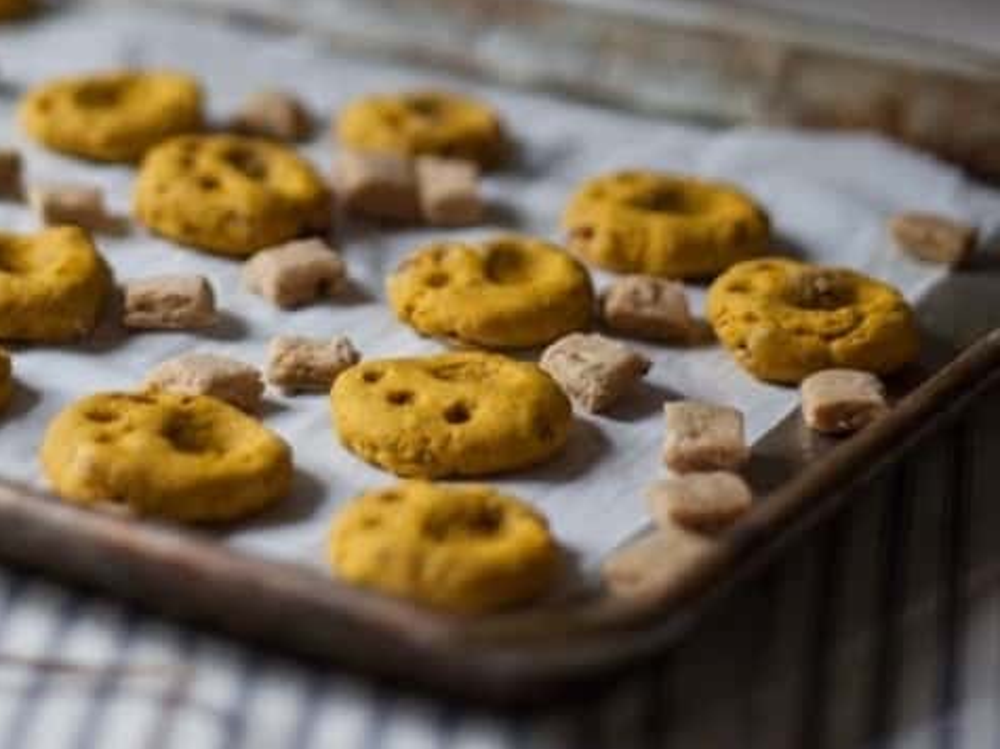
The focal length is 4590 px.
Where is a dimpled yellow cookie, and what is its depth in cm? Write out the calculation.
Position in the image: (165, 457)
Edge pixels: (43, 442), (291, 470)
Size in the image = √((291 − 43)² + (470 − 442)²) = 250 px
Physical size ≈ 4.9 cm
Distance from the camera = focal length × physical size / size in the image = 4590 × 4.9 / 250 = 90.0 cm
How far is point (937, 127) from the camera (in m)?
1.099
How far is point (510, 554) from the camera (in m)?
0.865
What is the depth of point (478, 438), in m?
0.925
